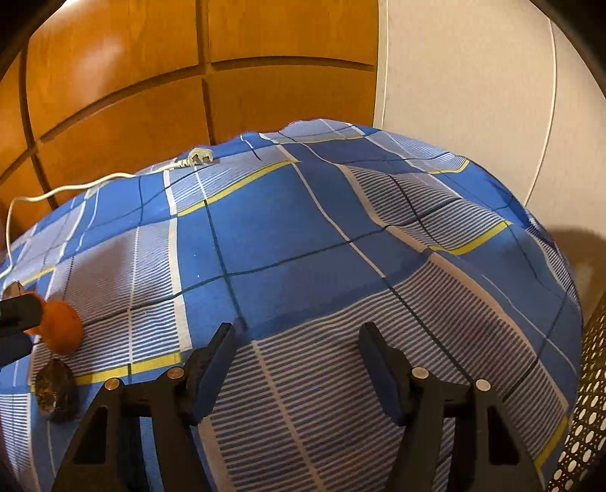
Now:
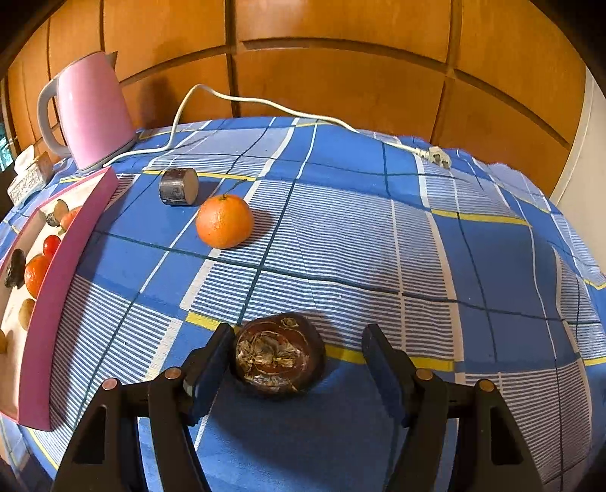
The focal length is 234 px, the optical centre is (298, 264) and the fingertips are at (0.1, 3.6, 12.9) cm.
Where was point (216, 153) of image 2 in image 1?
[36, 255]
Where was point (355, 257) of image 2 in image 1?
[102, 296]
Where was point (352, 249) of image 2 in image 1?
[101, 290]
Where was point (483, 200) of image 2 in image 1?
[230, 172]
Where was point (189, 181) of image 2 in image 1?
[15, 293]
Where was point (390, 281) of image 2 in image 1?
[123, 303]
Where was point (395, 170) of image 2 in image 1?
[149, 197]
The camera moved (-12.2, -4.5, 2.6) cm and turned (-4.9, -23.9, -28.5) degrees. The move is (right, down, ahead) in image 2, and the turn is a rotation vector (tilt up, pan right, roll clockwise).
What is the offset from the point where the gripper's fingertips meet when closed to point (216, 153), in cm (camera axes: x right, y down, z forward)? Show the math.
Match in image 1: (36, 255)
Lens distortion: too large to triangulate
Depth: about 26.6 cm
Right of the camera: about -10.6 cm
Down from the camera: about -14.4 cm
Offset = (right, down, depth) - fingertips = (-10.6, -14.4, 26.6) - (0.1, 3.6, 12.9) = (-10.7, -18.0, 13.7) cm
Is that point where the fingertips would close? no
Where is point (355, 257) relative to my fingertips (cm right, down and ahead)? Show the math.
Match in image 1: (102, 296)
Lens distortion: too large to triangulate
Depth: about 16.0 cm
Right of the camera = (x - centre x) * depth / focal length = (355 - 298) * 16.0 / 234 = 3.9 cm
Down from the camera = (y - centre y) * depth / focal length = (257 - 264) * 16.0 / 234 = -0.5 cm
Offset = (right, down, depth) - fingertips = (3.9, -0.5, 16.0) - (0.1, 3.6, 12.9) = (3.8, -4.1, 3.1) cm
Is that point where the fingertips would close? no
